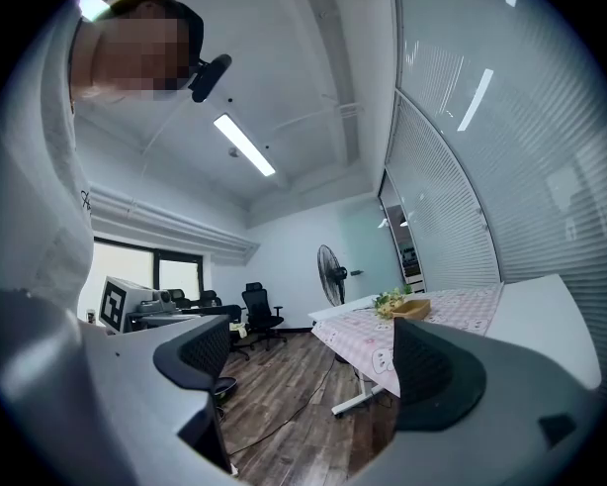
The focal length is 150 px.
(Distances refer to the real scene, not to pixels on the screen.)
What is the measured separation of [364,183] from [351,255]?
156.5cm

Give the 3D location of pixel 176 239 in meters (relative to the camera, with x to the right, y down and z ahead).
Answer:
(-2.041, -0.067, 1.991)

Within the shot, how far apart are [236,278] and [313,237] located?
75.86 inches

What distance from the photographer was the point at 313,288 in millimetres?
2799

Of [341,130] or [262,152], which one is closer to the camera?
[262,152]

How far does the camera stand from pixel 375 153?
2035 millimetres

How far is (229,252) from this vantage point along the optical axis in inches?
123.40

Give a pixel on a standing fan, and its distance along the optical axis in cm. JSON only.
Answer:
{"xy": [333, 270], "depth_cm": 177.3}

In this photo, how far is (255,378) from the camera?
51.50 inches

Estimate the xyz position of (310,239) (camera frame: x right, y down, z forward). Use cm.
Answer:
(15.0, -8.0, 301.6)

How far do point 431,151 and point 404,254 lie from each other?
1.978 metres

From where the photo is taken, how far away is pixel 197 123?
63.59 inches

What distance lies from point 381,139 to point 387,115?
0.429 meters

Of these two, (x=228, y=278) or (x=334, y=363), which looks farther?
(x=228, y=278)

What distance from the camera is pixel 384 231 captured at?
2585mm

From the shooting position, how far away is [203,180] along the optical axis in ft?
8.583

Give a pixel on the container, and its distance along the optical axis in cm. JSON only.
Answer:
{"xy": [411, 309], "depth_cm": 55.0}

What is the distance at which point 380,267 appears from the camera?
2488 millimetres

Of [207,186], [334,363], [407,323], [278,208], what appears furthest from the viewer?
[278,208]
